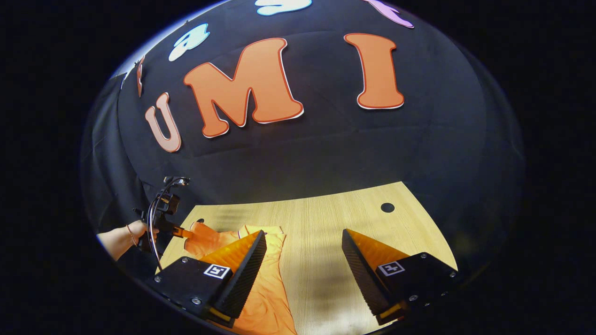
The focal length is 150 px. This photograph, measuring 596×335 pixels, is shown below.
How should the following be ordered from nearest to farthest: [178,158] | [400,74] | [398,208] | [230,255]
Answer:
1. [230,255]
2. [400,74]
3. [398,208]
4. [178,158]

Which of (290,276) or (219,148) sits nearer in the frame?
(290,276)

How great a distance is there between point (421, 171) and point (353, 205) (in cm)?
34.4

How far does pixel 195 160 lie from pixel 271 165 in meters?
0.338

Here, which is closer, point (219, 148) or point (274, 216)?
point (219, 148)

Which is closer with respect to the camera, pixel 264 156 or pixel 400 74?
pixel 400 74

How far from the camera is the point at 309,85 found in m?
0.342

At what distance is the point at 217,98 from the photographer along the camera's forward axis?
14.49 inches

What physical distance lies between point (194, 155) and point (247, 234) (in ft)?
1.349

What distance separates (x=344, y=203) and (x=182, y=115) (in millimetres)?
718

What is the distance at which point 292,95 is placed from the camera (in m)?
0.363

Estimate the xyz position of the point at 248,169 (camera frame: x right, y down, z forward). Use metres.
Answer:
(-0.183, 0.008, 0.540)

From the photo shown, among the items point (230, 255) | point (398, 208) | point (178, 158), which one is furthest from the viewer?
point (178, 158)

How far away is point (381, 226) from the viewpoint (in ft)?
1.262

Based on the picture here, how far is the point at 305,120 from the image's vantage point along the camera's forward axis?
0.410 metres

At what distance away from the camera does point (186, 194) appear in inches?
25.55

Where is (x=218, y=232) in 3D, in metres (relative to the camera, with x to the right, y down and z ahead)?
(-0.330, 0.303, 0.508)

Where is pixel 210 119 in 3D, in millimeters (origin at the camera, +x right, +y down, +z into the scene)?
(-291, -181, 416)

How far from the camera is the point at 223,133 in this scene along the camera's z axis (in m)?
0.448

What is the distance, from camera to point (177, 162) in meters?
0.534

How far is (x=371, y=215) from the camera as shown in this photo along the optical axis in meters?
0.440

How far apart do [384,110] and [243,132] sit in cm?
43.7

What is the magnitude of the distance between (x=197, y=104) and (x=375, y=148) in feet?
2.007
